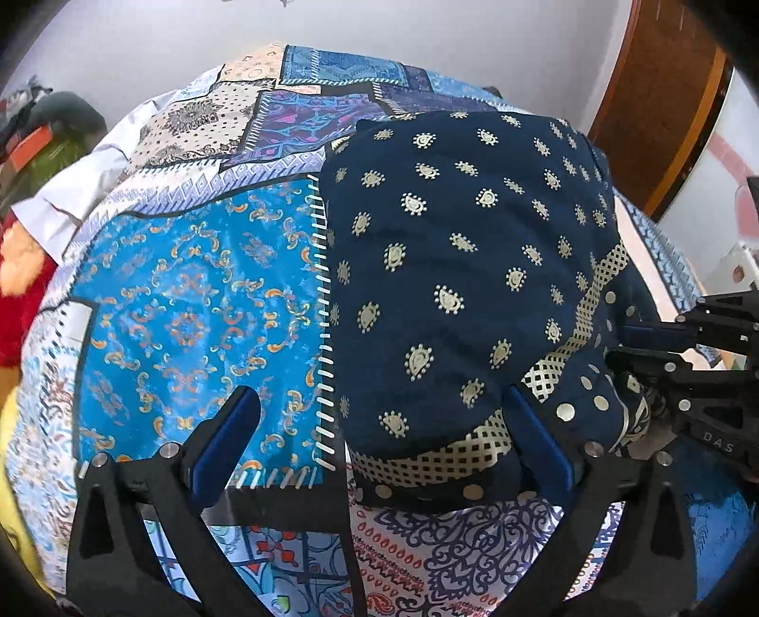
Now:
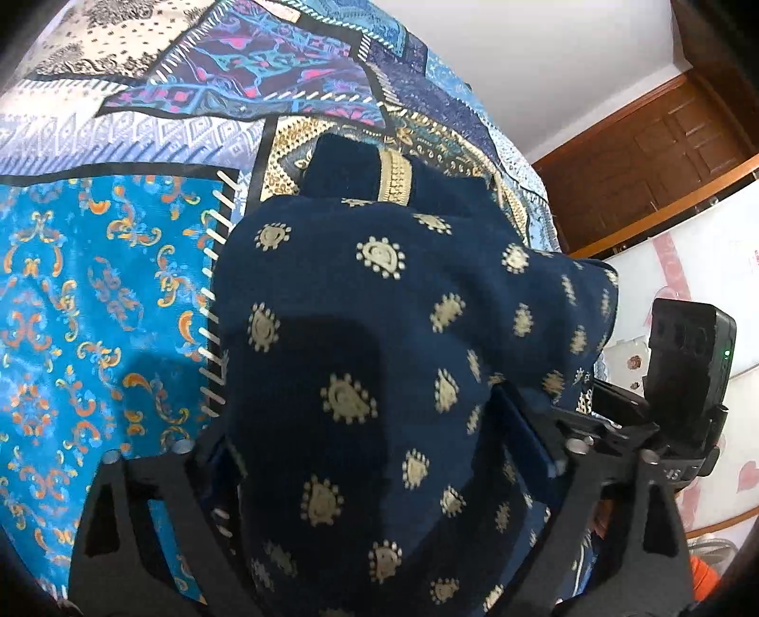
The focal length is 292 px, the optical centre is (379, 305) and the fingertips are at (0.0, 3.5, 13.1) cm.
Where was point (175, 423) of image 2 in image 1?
[300, 314]
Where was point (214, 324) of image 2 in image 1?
[323, 250]
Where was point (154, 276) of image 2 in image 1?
[283, 235]
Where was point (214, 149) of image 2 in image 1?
[301, 165]
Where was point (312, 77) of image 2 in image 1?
[345, 120]
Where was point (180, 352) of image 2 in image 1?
[303, 270]
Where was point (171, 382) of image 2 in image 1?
[298, 288]
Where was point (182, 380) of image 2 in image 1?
[305, 285]
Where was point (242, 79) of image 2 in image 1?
[302, 135]
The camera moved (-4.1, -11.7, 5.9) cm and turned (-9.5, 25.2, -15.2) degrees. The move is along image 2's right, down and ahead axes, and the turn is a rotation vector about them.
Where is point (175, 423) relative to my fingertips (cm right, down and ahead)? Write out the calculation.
Same point in image 1: (300, 314)
Lens distortion: too large to triangulate
Depth by eye ≈ 11.5 cm
Right of the camera ≈ -10.6 cm
Down from the camera ≈ 6.1 cm
Offset = (right, down, depth) - fingertips = (-10.6, 6.1, 11.5) - (0.0, 3.5, 13.1) = (-10.6, 2.6, -1.6) cm
Between the fingers? no
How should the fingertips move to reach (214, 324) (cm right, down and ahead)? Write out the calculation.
Same point in image 1: (323, 250)
Lens distortion: large, but it has little effect on this depth
Corrected for the turn = (323, 250) rotated by (9.5, -25.2, 15.2) degrees = (190, 144)
Disparity in y = 144 - 324 = -180 px
Pixels from centre = 144 - 305 = -161 px
Depth = (focal length * move down - pixels from centre * move ahead) / disparity = (292 * (-11.7) - (-161) * 5.9) / (-180) = (-3416.4 - (-949.9)) / (-180) = -2466.5 / (-180) = 13.7 cm
Right of the camera ≈ -8.8 cm
Down from the camera ≈ 1.0 cm
Offset = (right, down, depth) - fingertips = (-8.8, 1.0, 13.7) - (0.0, 3.5, 13.1) = (-8.8, -2.5, 0.6) cm
Between the fingers? no
